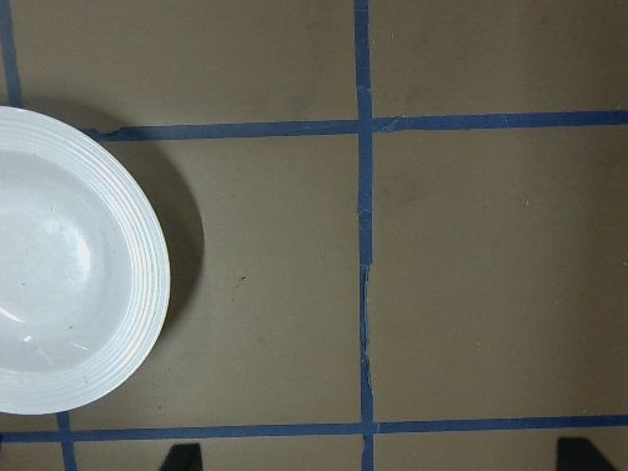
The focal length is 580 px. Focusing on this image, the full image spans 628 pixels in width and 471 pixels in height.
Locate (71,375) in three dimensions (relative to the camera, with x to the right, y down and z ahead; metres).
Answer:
(-0.179, 0.103, 0.432)

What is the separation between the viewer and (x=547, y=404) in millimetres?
454

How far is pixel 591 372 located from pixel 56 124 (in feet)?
1.416

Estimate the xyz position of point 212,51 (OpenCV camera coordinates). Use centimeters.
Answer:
(-6.9, -12.6, 40.1)

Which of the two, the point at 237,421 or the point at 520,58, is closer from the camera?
the point at 520,58

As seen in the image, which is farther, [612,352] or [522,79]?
[612,352]

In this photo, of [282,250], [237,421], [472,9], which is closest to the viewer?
[472,9]

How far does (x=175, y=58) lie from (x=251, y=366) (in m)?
0.236

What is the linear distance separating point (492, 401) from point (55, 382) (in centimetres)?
33.5

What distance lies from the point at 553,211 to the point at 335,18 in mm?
209

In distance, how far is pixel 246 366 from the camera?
1.492ft

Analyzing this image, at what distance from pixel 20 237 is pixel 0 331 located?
0.244 feet

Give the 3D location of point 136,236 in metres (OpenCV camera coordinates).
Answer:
(-0.122, 0.001, 0.403)

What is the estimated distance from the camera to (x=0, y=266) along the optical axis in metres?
0.437

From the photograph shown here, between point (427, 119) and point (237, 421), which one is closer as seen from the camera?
point (427, 119)

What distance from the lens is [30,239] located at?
43.1cm

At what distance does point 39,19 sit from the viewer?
40.0cm

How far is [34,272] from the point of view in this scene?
438mm

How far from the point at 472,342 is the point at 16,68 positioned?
1.269 feet

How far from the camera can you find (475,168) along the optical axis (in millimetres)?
413

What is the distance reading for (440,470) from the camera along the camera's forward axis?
0.471 m

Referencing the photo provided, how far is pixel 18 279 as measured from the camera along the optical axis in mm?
439

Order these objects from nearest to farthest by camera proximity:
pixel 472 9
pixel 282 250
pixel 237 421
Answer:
1. pixel 472 9
2. pixel 282 250
3. pixel 237 421
